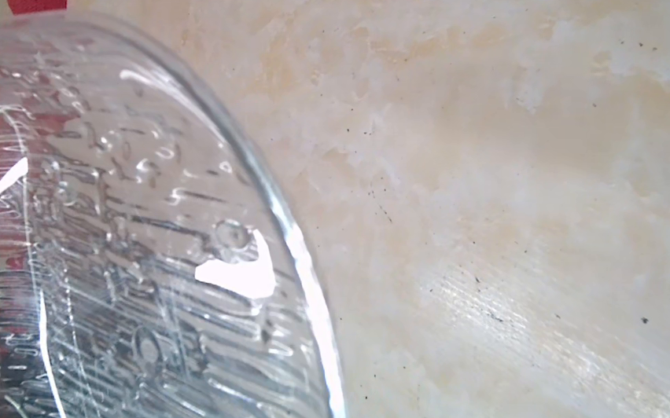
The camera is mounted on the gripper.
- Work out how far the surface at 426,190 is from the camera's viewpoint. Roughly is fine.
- 0.28 m
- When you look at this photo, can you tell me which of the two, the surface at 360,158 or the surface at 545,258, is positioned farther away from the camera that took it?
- the surface at 360,158
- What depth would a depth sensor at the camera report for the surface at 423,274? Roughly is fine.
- 0.29 m
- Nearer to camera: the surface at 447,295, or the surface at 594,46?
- the surface at 594,46
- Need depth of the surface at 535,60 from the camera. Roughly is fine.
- 0.23 m
